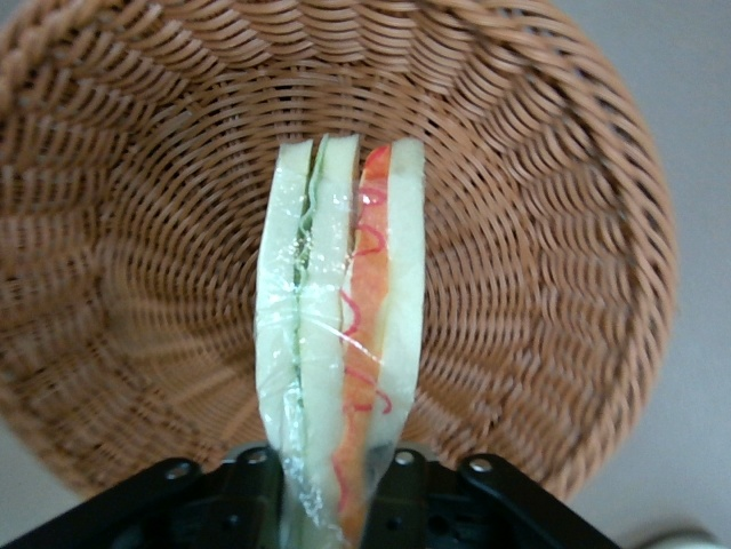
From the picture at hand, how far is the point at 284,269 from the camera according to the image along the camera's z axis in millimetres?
125

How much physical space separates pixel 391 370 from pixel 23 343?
0.18 meters

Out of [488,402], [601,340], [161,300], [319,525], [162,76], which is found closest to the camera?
[319,525]

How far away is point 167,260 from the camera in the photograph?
0.21m

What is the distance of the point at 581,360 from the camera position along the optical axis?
0.21 m

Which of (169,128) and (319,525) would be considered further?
(169,128)

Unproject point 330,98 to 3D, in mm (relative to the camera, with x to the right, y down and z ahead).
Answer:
(-16, -76, 186)

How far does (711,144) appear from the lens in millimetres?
203

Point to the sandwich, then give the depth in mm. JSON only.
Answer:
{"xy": [342, 333], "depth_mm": 120}

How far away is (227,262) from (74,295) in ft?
0.24

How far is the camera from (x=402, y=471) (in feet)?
0.36

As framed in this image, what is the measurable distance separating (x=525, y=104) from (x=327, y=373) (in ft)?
0.39

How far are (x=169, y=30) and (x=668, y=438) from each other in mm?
332

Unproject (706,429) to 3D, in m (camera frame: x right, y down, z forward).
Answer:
(0.203, 0.089, 0.265)

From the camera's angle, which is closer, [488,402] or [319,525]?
[319,525]

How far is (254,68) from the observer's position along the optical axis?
0.18m

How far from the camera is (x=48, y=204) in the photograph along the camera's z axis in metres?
0.19

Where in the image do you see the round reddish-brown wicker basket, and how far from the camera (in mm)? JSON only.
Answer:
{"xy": [549, 228], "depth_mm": 199}

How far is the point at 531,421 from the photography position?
0.23 meters
